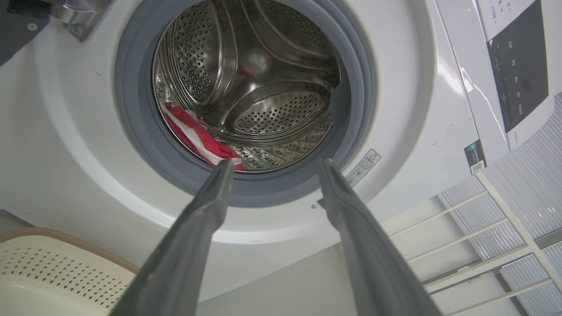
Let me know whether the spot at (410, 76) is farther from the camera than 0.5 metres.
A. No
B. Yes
A. No
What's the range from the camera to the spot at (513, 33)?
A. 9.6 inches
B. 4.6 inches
A. 9.6 inches
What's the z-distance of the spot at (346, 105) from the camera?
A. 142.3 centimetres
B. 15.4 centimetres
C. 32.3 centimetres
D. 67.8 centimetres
C. 32.3 centimetres
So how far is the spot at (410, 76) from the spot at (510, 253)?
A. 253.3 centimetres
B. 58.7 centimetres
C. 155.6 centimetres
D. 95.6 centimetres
A. 253.3 centimetres
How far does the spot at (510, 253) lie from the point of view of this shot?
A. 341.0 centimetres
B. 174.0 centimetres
B. 174.0 centimetres
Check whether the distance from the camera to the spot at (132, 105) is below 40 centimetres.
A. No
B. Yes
B. Yes
